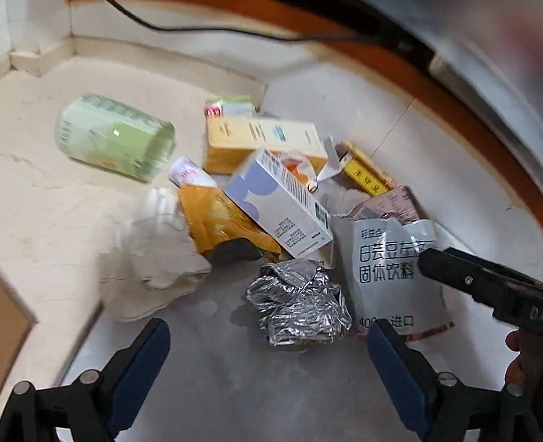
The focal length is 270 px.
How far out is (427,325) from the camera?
0.547ft

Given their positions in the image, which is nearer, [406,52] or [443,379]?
[443,379]

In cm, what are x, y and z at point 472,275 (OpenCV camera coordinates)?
(11.7, 2.8, 12.3)

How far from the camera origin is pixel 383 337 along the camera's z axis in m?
0.089

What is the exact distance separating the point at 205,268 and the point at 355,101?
23.4cm

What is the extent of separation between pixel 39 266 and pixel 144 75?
0.996ft

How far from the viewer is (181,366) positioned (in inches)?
6.40

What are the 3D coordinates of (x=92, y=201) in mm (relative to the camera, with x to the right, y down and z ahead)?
(-161, -22, 206)

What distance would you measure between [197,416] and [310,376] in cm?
9.1

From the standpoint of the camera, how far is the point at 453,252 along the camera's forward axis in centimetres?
14.7

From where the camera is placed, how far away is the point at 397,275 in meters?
0.176

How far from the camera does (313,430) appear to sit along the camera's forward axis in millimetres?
158

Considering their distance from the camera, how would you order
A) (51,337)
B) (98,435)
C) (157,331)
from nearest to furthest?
(98,435), (157,331), (51,337)

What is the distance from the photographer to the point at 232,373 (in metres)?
0.169

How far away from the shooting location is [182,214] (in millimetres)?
184

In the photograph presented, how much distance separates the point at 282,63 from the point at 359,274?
0.239m

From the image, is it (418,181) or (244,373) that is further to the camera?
(418,181)

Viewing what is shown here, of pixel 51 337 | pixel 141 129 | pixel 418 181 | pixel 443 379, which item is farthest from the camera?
pixel 418 181

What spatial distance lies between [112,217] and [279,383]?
7.55 inches

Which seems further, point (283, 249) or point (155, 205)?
point (283, 249)

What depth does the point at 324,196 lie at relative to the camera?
0.933 feet

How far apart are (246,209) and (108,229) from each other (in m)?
0.119

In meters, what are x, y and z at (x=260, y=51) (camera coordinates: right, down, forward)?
(-0.011, -0.196, 0.268)
